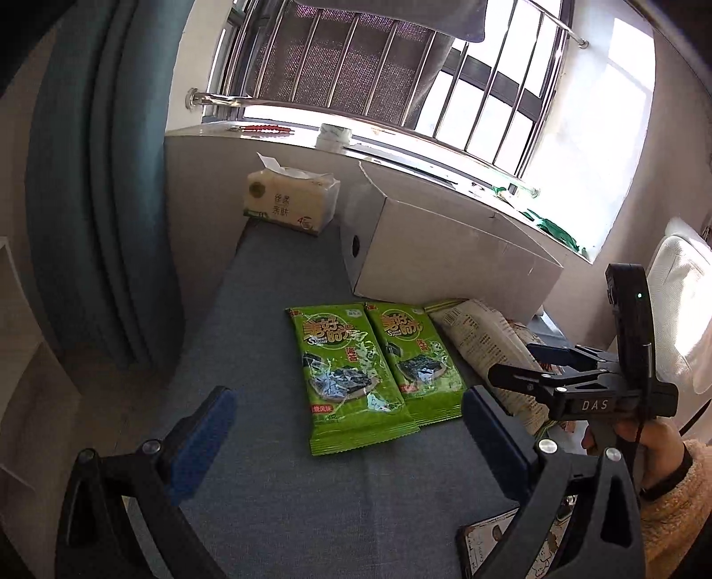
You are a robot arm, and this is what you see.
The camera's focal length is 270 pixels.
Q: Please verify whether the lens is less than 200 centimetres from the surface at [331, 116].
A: Yep.
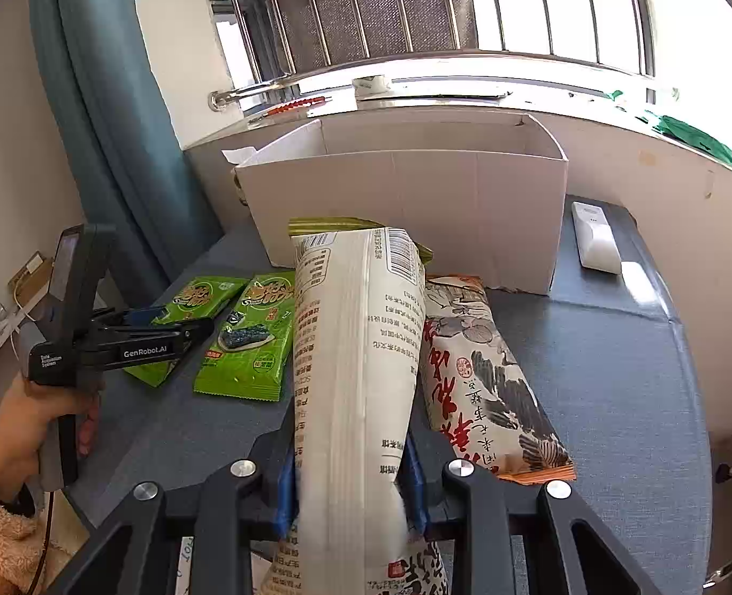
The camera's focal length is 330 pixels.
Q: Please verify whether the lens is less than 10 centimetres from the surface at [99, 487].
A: Nope.
